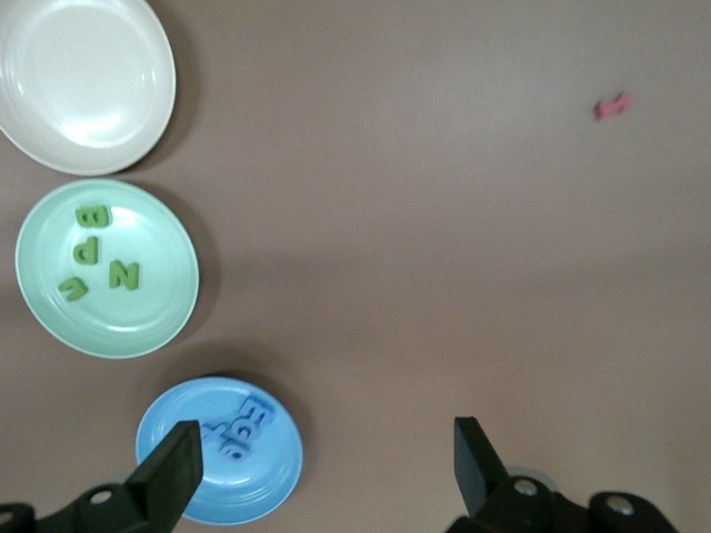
Can you measure the point at 514,126 to the point at 144,489? Measure in millimeters. Roughly is fine.
Approx. 459 millimetres
How far away does the point at 528,86 sit from the point where this was shot? Measure in millimeters. Roughly is fine.
Approx. 446 millimetres
How do the point at 22,74 and the point at 144,489 compare, which is closer to the camera?
The point at 144,489
Is the point at 514,126 less than 1000 millimetres out from the lens? Write 1 for yes and 0 for no.
1
Give me the depth of the point at 330,355. Measure in millimeters. Roughly is fine.
Approx. 506 millimetres
